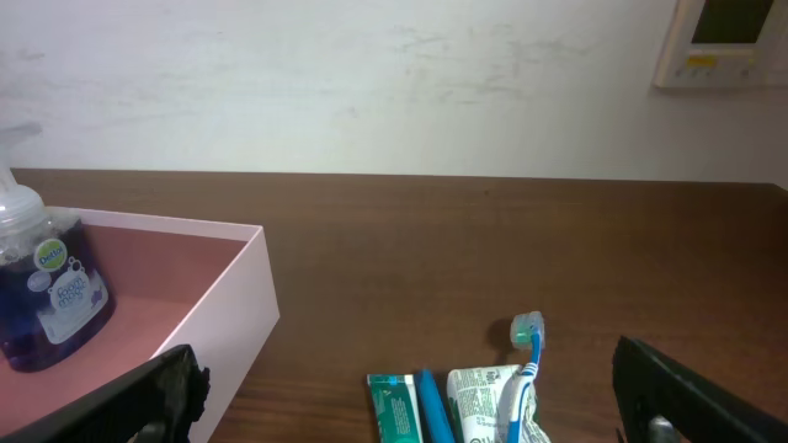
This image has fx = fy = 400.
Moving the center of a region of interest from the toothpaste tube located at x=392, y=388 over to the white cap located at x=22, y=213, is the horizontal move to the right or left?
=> Left.
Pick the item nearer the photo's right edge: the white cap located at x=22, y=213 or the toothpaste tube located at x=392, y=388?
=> The toothpaste tube.
